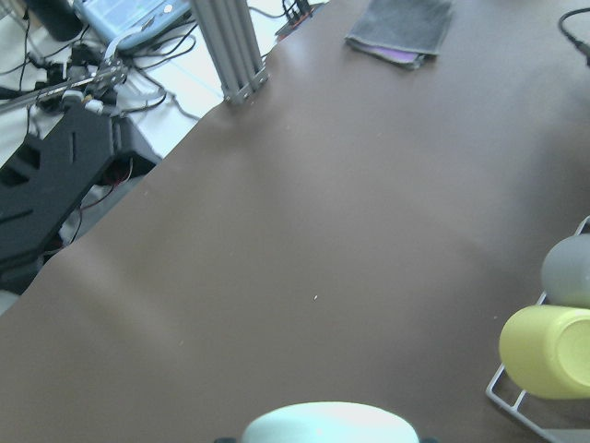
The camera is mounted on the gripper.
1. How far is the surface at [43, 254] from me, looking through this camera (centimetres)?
Maybe 56 centimetres.
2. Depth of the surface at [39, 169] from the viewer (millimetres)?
The depth is 604 millimetres.
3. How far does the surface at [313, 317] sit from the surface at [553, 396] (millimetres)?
Estimated: 244 millimetres.
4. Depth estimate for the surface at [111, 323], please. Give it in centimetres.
52 centimetres or so.
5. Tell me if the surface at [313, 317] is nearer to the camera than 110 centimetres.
Yes.
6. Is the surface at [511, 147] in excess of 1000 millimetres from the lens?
No.
